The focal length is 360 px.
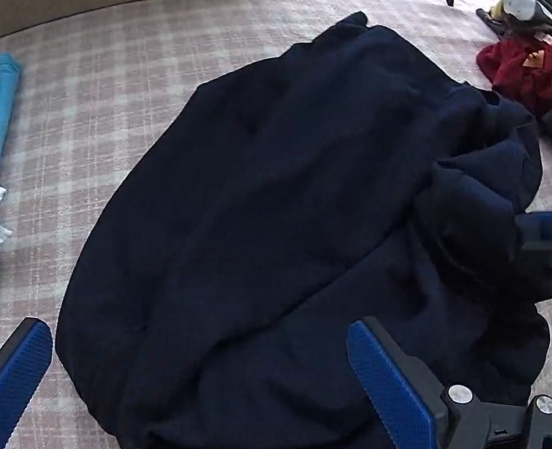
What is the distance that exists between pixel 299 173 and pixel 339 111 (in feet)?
0.205

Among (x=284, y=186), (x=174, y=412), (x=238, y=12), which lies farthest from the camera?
(x=238, y=12)

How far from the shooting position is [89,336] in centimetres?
16.9

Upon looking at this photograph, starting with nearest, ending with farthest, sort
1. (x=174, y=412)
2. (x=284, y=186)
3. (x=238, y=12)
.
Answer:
(x=174, y=412)
(x=284, y=186)
(x=238, y=12)

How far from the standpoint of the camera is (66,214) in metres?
0.223

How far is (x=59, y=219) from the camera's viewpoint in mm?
221

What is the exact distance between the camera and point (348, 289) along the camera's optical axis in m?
0.203

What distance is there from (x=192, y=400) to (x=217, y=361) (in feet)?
0.081

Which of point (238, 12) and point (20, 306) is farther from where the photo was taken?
point (238, 12)

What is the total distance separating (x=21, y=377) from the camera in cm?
7.2

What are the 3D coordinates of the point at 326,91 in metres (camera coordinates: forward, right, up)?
(0.254, 0.041, 0.098)

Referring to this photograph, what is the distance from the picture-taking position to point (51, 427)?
0.545 feet

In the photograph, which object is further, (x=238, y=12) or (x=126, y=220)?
(x=238, y=12)

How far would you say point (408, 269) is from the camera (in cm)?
21.3

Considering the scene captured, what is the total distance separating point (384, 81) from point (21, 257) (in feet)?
1.007

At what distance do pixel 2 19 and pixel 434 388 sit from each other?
1.621 feet

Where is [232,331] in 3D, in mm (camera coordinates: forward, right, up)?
(181, -21, -56)

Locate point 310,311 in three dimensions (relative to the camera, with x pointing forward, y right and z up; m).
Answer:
(0.194, 0.020, -0.048)

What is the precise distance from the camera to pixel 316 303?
19.7 centimetres

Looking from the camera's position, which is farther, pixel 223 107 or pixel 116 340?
pixel 223 107

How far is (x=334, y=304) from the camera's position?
0.648 feet

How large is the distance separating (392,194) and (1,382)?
8.97 inches

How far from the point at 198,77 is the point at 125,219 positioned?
149 mm
